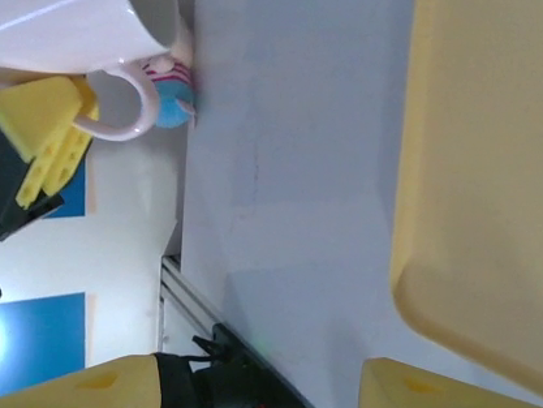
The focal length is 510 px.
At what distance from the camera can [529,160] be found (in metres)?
0.297

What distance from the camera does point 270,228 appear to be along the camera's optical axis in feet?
1.801

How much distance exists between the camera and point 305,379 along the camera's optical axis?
0.506 meters

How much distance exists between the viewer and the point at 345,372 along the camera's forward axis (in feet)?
1.489

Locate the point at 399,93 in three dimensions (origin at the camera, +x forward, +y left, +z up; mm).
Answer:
(382, -94, 82)

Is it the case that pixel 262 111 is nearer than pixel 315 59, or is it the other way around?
pixel 315 59

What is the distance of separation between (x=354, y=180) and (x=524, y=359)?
184 millimetres

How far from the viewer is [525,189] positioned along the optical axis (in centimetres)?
30.1

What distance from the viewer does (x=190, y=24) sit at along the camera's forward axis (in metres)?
0.697

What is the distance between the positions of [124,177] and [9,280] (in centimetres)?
22.0

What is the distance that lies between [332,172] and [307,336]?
0.538ft

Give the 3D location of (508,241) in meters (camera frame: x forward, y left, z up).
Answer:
(0.311, -0.142, -0.023)

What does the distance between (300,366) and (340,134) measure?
23.5 centimetres

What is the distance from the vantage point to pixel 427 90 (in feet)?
1.166

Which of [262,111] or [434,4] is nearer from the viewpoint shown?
[434,4]

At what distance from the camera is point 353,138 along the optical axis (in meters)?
0.428

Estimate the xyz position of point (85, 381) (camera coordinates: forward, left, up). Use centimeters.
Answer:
(7.8, 2.9, -2.7)

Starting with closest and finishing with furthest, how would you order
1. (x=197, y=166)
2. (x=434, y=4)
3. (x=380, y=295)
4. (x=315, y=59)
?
(x=434, y=4), (x=380, y=295), (x=315, y=59), (x=197, y=166)

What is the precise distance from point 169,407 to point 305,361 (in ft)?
0.458

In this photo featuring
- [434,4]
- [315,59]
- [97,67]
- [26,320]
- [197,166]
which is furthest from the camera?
[26,320]

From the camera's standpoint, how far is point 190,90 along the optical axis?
0.671 m

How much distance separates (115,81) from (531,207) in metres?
0.596
